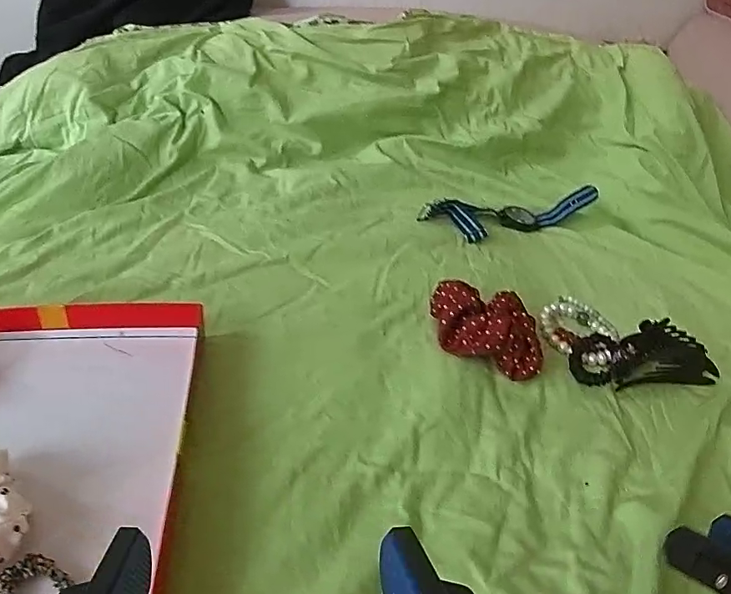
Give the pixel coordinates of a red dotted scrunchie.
(486,329)

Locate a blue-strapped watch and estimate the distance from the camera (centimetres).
(518,216), 56 cm

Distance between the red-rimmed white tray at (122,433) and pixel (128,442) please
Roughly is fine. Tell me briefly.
Just about 1 cm.

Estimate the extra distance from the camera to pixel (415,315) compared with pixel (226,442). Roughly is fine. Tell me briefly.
11 cm, approximately.

